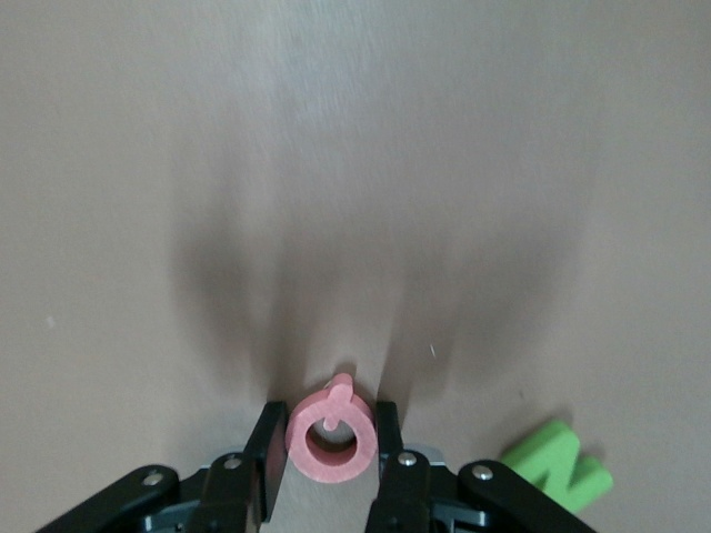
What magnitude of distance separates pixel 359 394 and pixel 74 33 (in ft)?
0.50

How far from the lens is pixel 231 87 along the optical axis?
0.450 ft

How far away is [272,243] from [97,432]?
0.324 ft

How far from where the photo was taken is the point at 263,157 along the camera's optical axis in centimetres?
14.1

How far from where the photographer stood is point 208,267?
14.8cm

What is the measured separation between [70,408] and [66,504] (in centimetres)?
4.1

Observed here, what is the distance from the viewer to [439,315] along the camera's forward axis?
0.496ft

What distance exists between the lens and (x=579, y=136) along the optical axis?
5.52 inches

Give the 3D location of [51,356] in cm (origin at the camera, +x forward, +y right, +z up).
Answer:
(15.4, -11.1, -3.2)

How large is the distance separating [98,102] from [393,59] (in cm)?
9.6

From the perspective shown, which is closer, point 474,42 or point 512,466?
point 474,42

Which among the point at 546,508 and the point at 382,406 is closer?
the point at 546,508

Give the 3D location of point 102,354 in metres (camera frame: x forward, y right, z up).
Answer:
(0.154, -0.092, -0.031)

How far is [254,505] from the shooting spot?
109 millimetres

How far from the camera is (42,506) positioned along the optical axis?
0.542ft

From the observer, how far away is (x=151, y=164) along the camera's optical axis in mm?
141
